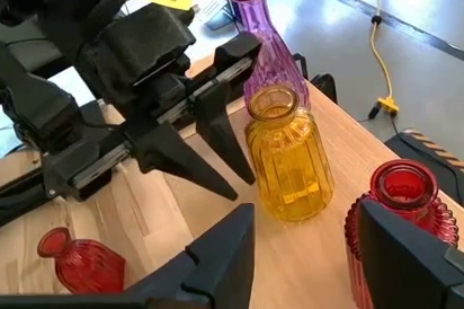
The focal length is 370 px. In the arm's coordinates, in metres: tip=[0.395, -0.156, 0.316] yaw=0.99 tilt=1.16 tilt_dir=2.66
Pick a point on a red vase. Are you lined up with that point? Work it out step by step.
Red vase: pixel (426, 217)
Spot straight below the gripper: below the picture
Offset right in the picture ≈ 0.051 m
Offset up in the picture ≈ 0.042 m
Picture right, in the arm's axes = (cos(yaw), sin(yaw)) = (cos(0.99), sin(0.99)) = (0.549, 0.836)
Picture up, in the arm's axes = (-sin(yaw), cos(yaw)) = (-0.836, 0.549)
Move = offset right × picture right + offset up × picture up = 0.051 × (0.549, 0.836) + 0.042 × (-0.836, 0.549) = (-0.007, 0.066) m
New position = tip + move = (0.395, -0.156) + (-0.007, 0.066) = (0.388, -0.090) m
Distance to move = √((-0.007)² + 0.066²) = 0.066 m
Lined up (within 0.02 m)? 0.066 ≥ 0.02, so no
